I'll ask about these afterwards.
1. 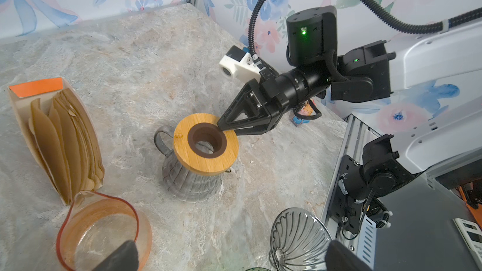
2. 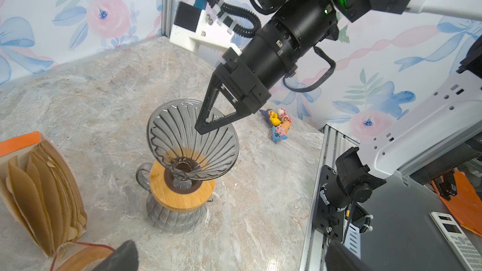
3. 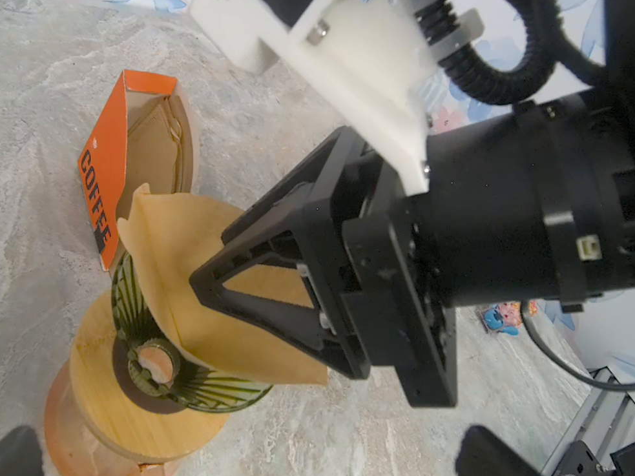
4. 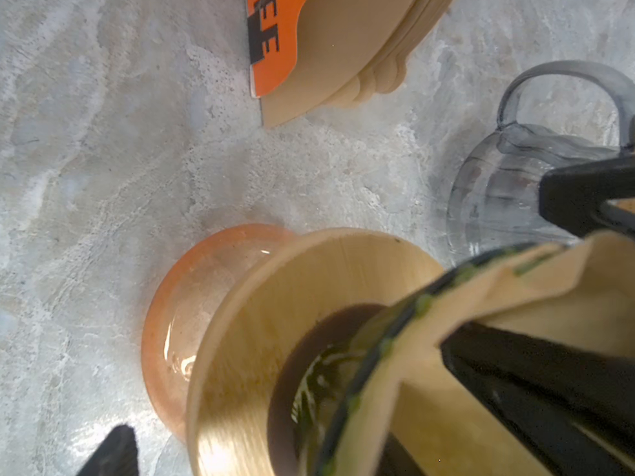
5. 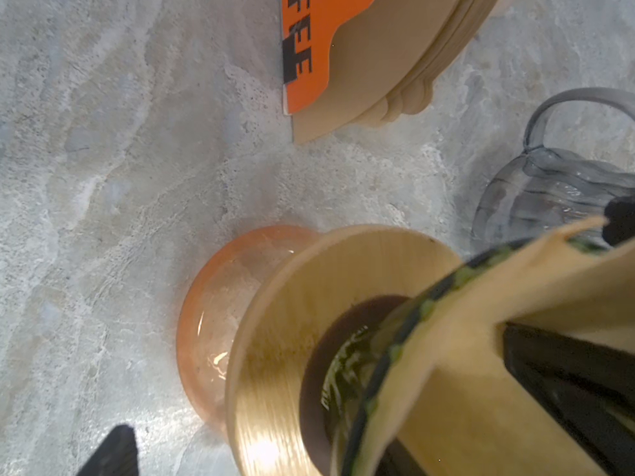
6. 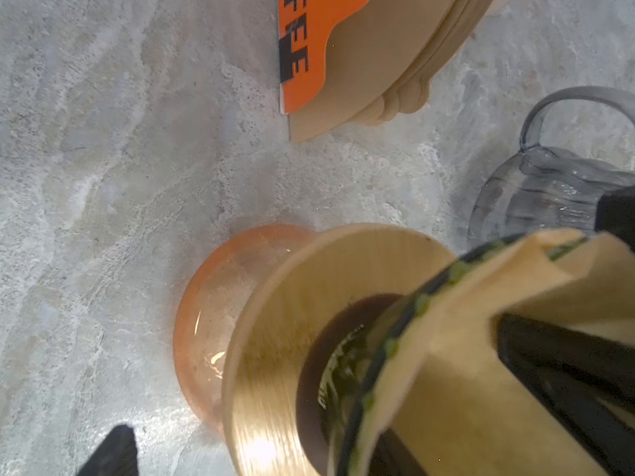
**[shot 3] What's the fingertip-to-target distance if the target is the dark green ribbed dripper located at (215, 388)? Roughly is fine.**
10 cm

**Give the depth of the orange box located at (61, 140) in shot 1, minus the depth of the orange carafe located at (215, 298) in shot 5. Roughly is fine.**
3 cm

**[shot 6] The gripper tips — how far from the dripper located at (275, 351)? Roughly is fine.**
4 cm

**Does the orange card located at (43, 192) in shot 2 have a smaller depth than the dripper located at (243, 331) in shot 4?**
no

